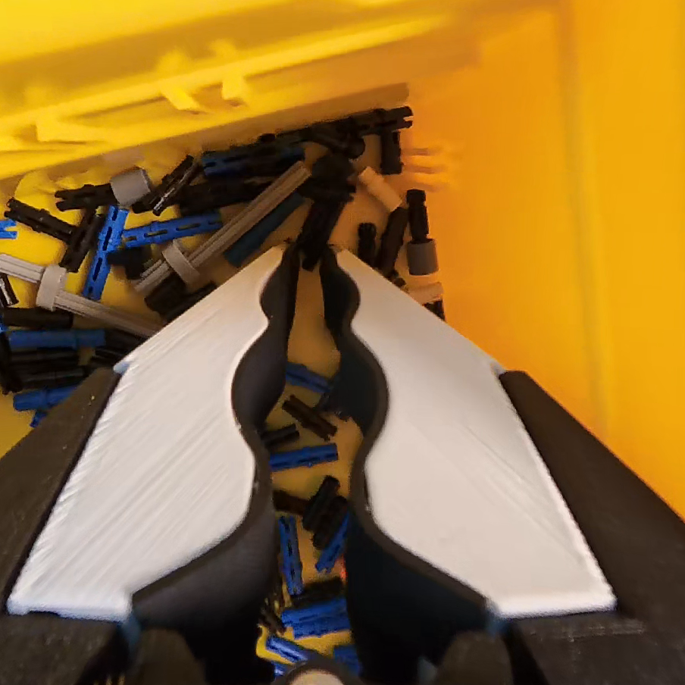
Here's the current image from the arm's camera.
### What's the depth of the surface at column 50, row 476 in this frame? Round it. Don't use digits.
eight centimetres

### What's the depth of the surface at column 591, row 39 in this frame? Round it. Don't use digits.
seven centimetres

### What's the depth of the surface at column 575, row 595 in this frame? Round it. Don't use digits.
seven centimetres

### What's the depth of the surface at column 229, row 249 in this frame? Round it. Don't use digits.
fifteen centimetres

